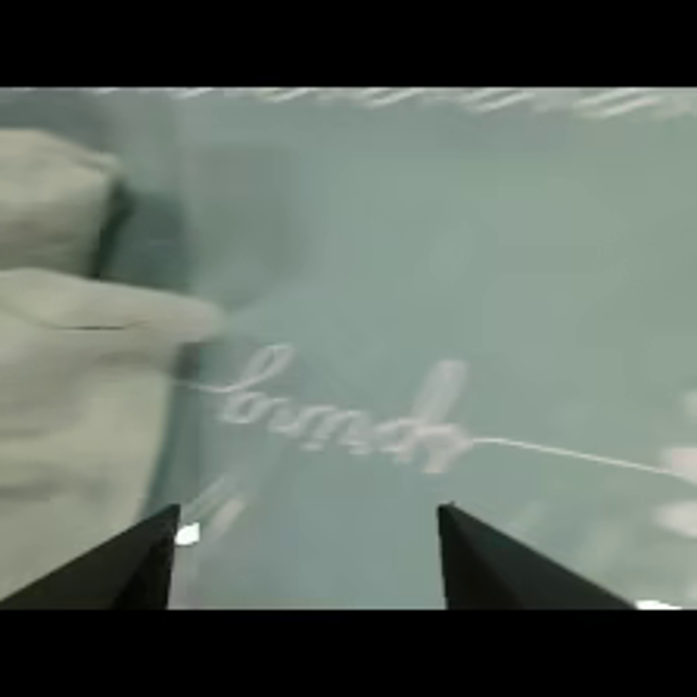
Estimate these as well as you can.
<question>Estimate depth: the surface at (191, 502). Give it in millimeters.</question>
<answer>304 mm</answer>
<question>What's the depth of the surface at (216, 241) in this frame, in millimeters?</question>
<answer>263 mm</answer>
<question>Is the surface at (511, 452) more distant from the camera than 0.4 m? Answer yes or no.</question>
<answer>No</answer>
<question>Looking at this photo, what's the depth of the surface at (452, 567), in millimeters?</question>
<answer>183 mm</answer>
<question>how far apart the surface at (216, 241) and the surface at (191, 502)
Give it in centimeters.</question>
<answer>11.2 cm</answer>
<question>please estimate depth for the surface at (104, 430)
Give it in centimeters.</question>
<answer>30.9 cm</answer>
